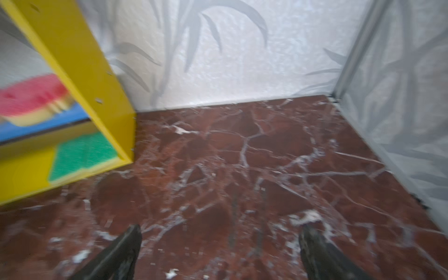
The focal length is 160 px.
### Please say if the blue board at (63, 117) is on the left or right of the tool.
left

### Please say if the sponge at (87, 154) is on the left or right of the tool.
left

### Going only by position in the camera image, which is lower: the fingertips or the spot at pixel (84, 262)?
The spot at pixel (84, 262)

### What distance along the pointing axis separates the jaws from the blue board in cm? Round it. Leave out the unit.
19

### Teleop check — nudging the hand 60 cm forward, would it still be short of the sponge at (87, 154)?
No

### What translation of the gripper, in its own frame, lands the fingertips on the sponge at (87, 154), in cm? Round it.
left by 30; down by 10; forward by 25

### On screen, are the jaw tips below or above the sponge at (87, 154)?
Below

